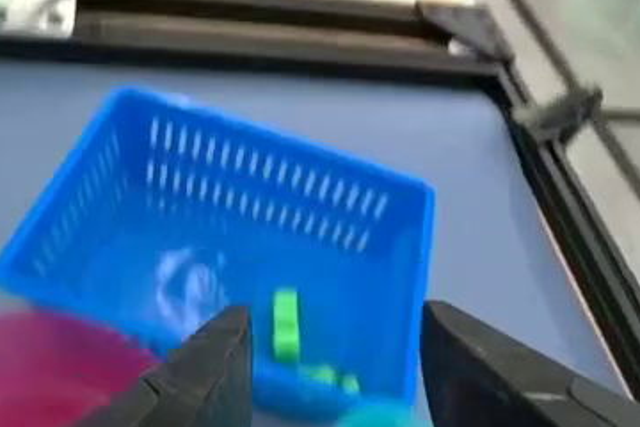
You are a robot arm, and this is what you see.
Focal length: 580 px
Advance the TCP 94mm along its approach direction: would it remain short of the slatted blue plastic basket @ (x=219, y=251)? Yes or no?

Yes.

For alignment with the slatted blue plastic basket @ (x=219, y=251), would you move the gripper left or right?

Left.

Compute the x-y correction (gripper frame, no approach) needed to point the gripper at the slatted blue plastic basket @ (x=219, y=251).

40mm left; 49mm down.

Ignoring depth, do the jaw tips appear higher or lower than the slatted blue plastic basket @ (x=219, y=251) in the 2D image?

Lower.

